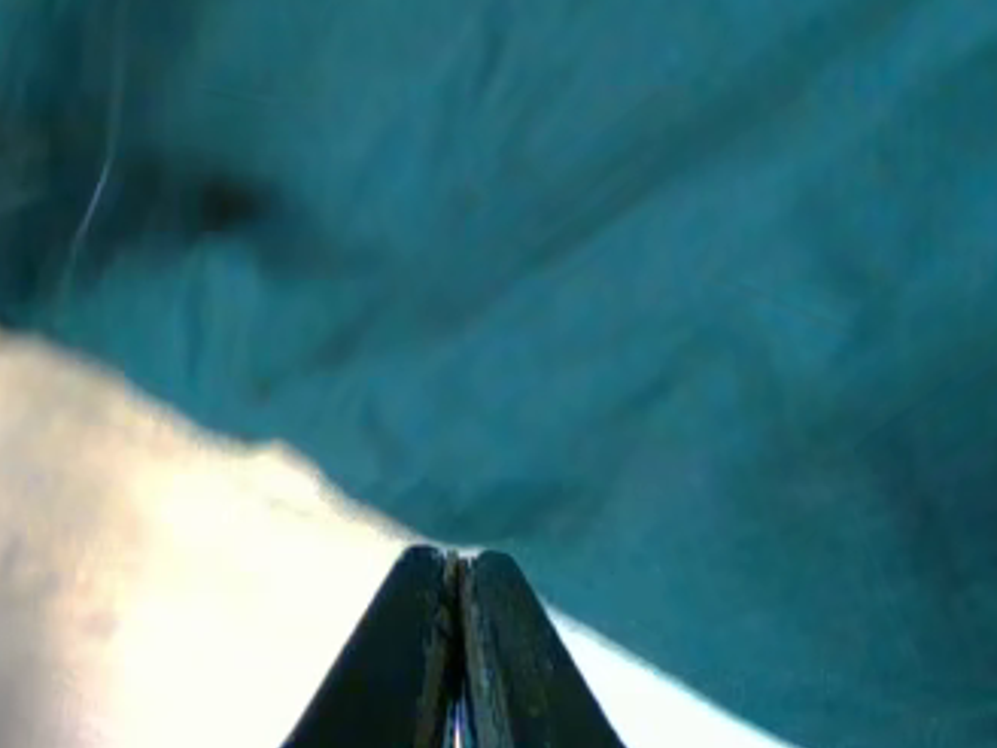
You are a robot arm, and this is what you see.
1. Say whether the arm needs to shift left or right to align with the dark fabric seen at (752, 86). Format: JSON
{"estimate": "right"}
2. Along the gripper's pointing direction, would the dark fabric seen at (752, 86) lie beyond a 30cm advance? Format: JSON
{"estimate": false}
